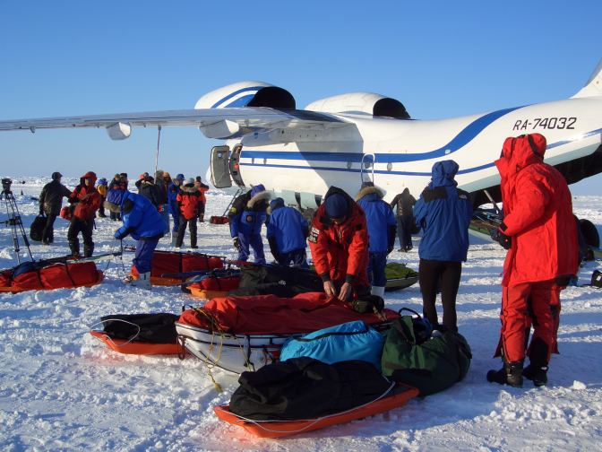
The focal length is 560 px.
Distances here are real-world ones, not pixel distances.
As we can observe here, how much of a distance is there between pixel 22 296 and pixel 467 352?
5.16m

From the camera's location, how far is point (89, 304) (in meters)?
6.51

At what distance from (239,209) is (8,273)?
12.2 ft

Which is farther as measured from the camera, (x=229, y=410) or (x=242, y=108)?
(x=242, y=108)

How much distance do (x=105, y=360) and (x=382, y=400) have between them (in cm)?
240

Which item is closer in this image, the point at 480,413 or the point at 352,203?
the point at 480,413

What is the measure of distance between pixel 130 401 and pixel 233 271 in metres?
3.77

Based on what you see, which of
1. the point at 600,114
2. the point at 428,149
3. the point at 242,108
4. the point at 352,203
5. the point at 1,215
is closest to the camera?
the point at 352,203

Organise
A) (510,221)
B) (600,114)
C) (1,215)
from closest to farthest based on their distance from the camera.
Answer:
(510,221)
(600,114)
(1,215)

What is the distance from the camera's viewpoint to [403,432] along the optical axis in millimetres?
3410

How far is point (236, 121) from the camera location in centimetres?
1334

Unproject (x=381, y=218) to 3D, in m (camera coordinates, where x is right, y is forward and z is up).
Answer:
(1.03, 7.13, 0.10)

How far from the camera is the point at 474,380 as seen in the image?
4387 mm

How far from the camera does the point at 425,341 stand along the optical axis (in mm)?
4227

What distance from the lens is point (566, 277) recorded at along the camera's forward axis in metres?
4.12

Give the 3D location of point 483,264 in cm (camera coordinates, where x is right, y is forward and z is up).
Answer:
(356, 1086, -74)

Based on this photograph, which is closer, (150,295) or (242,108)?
(150,295)

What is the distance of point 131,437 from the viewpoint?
3.28 metres

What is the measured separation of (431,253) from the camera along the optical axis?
5.21 meters

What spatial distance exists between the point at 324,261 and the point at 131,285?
11.6ft

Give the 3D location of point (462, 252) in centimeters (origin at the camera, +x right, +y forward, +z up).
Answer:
(151, 520, -25)

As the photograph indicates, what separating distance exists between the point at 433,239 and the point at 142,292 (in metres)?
4.01

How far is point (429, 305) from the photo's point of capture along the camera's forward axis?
5367mm
